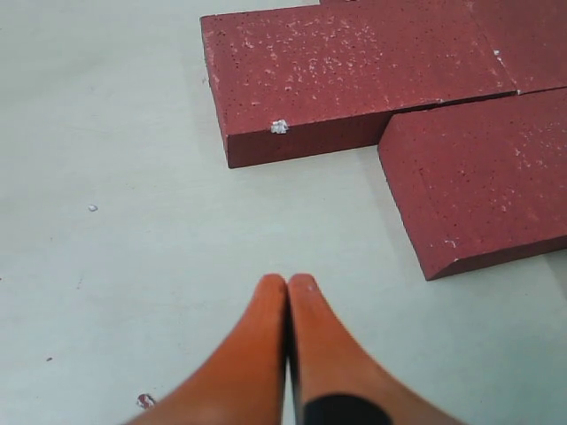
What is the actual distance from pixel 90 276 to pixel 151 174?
88mm

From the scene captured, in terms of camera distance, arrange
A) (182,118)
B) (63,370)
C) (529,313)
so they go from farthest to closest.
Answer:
(182,118) → (529,313) → (63,370)

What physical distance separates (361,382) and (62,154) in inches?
13.37

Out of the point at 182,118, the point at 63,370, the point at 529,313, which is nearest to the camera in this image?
the point at 63,370

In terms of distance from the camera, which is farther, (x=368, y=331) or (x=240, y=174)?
(x=240, y=174)

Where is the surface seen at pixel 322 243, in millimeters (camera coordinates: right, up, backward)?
(31, -39, -333)

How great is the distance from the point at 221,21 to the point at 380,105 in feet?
0.48

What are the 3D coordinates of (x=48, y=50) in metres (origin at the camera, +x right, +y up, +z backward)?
(-0.208, 0.126, -0.392)

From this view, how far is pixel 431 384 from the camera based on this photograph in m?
0.29

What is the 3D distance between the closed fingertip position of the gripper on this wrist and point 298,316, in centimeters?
2.8

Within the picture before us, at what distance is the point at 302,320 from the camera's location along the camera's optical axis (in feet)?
0.30

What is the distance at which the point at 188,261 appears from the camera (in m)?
0.32

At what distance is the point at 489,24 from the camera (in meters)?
0.39

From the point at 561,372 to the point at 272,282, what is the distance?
0.29m

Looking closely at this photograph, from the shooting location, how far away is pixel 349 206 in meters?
0.35

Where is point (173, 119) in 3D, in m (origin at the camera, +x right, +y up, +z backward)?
(-0.093, 0.062, -0.372)

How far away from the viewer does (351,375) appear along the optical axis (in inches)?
2.80

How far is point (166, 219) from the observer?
330mm

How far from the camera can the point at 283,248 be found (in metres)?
0.33

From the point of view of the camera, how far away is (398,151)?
33.8 cm

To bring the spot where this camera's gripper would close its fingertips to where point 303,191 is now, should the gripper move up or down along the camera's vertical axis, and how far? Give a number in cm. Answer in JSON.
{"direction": "up", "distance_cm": 3.3}

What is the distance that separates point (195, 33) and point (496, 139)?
28.3cm

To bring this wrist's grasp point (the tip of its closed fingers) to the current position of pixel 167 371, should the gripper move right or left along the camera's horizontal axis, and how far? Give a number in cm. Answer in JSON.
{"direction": "left", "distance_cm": 7.5}

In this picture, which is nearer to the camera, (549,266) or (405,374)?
(405,374)

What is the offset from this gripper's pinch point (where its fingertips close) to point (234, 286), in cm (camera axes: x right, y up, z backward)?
(-3.6, -3.5, -19.2)

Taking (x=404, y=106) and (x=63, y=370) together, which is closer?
(x=63, y=370)

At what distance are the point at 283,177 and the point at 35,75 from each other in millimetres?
231
